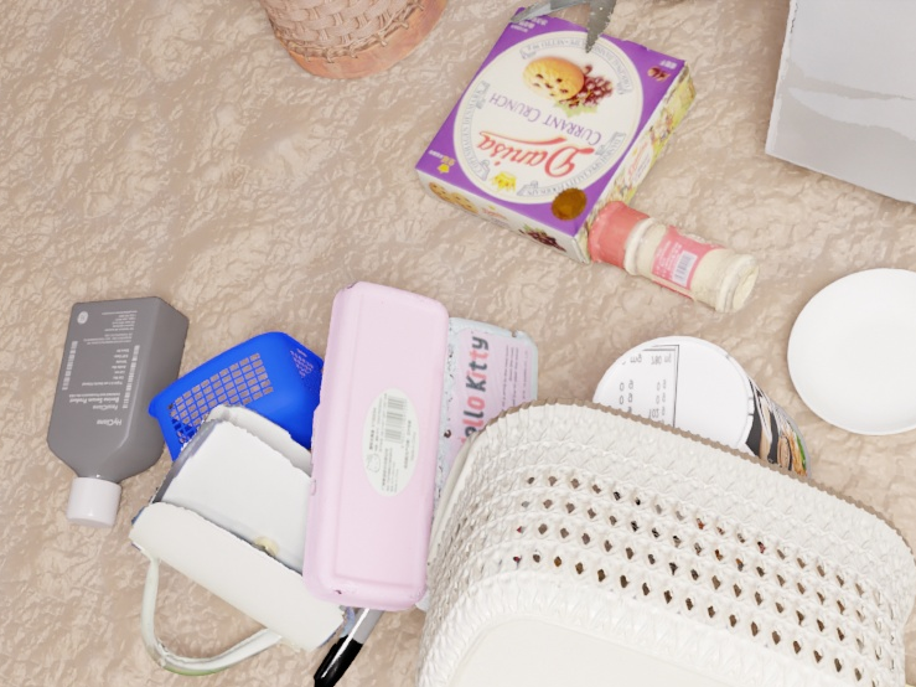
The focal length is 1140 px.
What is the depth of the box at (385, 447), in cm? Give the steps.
Edges: (391, 287), (362, 608)
Physical span ≈ 20.1 cm
Span in the image = sqrt((391 - 362)^2 + (608 - 287)^2) = 322 px
Distance = focal length * physical span / span in the image = 1140 * 20.1 / 322 = 71.2 cm
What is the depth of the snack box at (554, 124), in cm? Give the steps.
Edges: (616, 37), (497, 222)
Physical span ≈ 15.5 cm
Span in the image = sqrt((616 - 497)^2 + (222 - 37)^2) = 220 px
Distance = focal length * physical span / span in the image = 1140 * 15.5 / 220 = 80.3 cm
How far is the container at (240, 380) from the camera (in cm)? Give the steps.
Edges: (151, 400), (318, 400)
Physical span ≈ 11.6 cm
Span in the image = 318 - 151 = 167 px
Distance = focal length * physical span / span in the image = 1140 * 11.6 / 167 = 79.2 cm
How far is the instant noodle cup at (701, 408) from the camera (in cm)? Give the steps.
Edges: (595, 388), (809, 463)
Physical span ≈ 13.0 cm
Span in the image = sqrt((809 - 595)^2 + (463 - 388)^2) = 227 px
Distance = focal length * physical span / span in the image = 1140 * 13.0 / 227 = 65.3 cm
